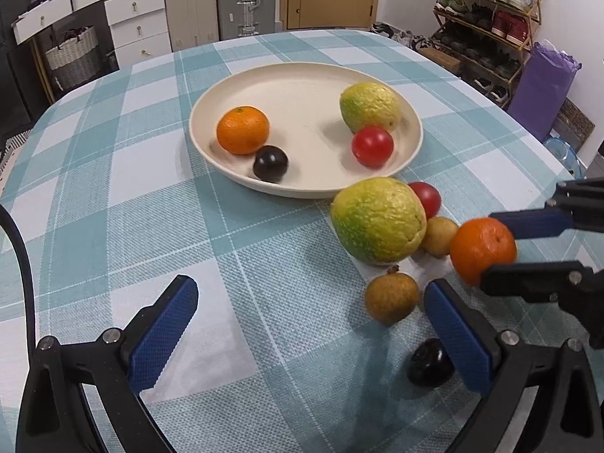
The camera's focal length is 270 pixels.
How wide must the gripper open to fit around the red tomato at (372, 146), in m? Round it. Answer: 0.04 m or so.
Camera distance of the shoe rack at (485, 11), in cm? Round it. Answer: About 123 cm from the camera.
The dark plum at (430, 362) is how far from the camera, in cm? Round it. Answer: 11 cm from the camera.
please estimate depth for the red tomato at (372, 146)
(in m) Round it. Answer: I'd say 0.22 m.
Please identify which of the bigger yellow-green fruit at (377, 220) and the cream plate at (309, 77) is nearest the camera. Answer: It's the bigger yellow-green fruit.
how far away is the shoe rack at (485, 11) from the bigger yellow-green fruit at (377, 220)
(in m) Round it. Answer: I'd say 2.05 m.
